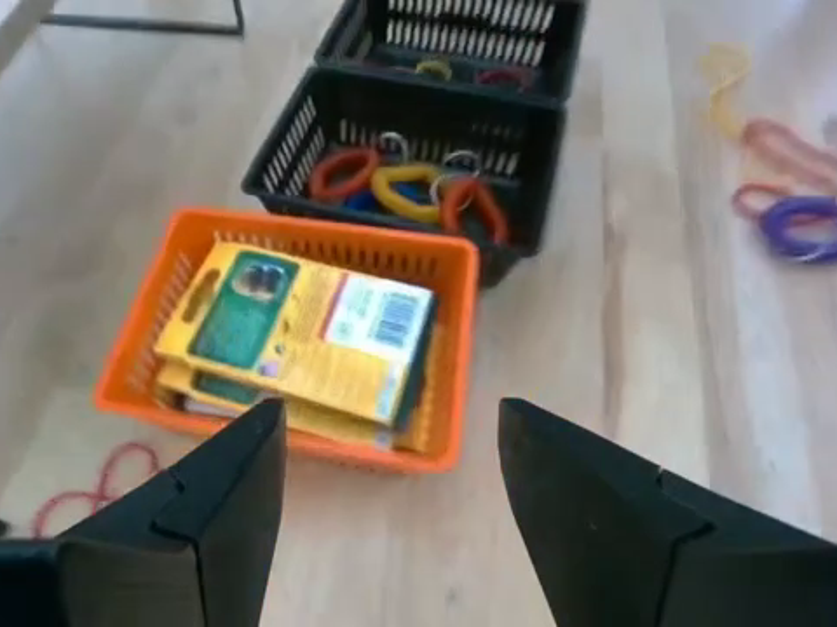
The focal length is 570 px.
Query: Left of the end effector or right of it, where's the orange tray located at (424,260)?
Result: right
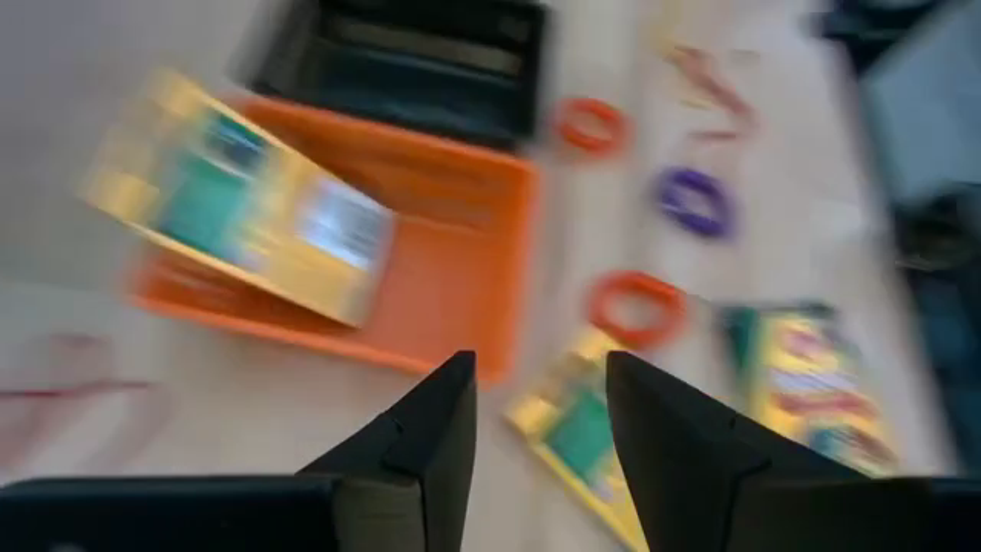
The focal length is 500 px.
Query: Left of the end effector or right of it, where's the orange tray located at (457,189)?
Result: left
